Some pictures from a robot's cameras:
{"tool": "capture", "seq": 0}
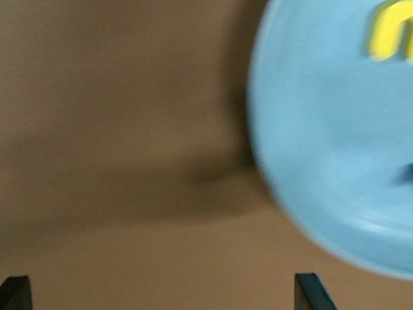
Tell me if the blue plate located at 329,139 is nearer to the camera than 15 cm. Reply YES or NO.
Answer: NO.
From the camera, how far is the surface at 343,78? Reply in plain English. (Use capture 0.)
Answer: I'd say 18.4 cm.
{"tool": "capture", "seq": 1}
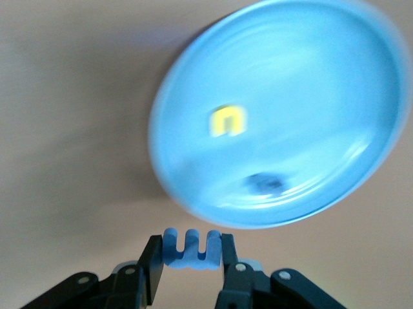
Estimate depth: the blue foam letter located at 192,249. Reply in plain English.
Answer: Somewhere near 15.2 cm.
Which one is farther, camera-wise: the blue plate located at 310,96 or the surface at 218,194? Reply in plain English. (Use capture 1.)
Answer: Farther: the surface at 218,194
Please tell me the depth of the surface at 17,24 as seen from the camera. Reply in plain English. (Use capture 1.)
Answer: 15.6 cm, roughly.
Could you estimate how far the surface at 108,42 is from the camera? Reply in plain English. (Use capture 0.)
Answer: Around 17.8 cm.
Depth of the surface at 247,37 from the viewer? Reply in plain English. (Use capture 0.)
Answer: Somewhere near 17.7 cm.
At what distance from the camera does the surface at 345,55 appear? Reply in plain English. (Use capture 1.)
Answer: 18.3 cm from the camera.
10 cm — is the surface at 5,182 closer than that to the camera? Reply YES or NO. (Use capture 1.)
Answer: NO.
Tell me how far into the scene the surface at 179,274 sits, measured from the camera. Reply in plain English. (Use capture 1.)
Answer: 32.0 cm.
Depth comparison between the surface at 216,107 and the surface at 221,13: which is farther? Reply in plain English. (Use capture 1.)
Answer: It would be the surface at 216,107.
